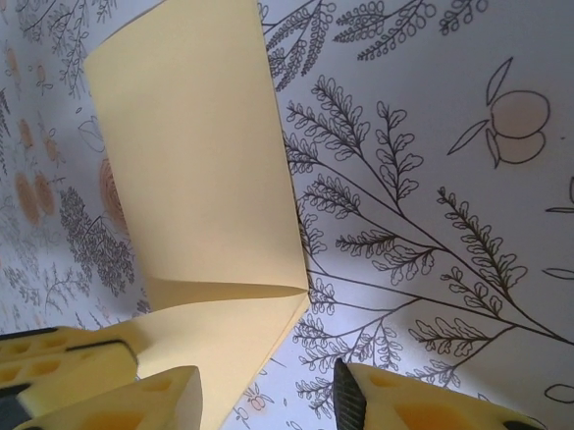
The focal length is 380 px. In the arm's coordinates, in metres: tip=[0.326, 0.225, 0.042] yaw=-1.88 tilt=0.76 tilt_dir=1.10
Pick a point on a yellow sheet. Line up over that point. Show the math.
Yellow sheet: pixel (181, 80)
Going straight down, the gripper lands at: (339, 329)
Offset right in the image ≈ -0.063 m
Offset up in the image ≈ 0.072 m
Image right, in the arm's axes = (cos(yaw), sin(yaw)) = (cos(-1.88), sin(-1.88)) = (-0.304, -0.953)
Image up, in the arm's axes = (-sin(yaw), cos(yaw)) = (0.953, -0.304)
Move = offset right × image right + offset up × image up = -0.063 × (-0.304, -0.953) + 0.072 × (0.953, -0.304) = (0.088, 0.038) m
Target = tip + move = (0.326, 0.225) + (0.088, 0.038) = (0.414, 0.263) m
Length of the move = √(0.088² + 0.038²) = 0.096 m
Lined up to begin with (within 0.02 m)? 0.096 ≥ 0.02, so no
